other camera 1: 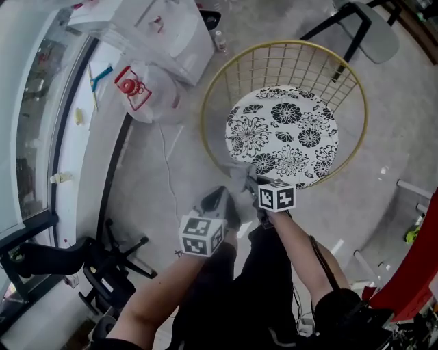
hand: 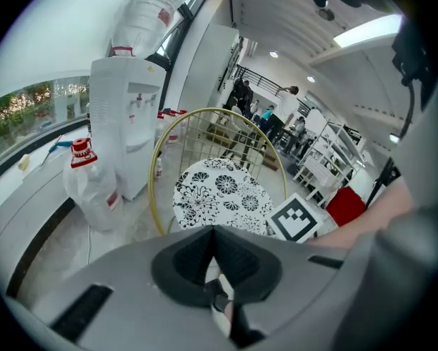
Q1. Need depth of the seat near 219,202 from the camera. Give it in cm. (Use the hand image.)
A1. 38.5

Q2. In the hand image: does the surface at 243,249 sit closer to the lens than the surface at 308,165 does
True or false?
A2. true

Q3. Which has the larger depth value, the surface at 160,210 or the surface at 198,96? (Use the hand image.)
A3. surface at 198,96

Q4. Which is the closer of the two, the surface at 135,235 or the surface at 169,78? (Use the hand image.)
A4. surface at 135,235

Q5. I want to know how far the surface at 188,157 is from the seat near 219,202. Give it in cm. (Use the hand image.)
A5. 114.3

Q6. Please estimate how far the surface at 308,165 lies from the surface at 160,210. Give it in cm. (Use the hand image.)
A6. 296.5

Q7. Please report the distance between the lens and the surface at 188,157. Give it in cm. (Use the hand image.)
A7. 139.3

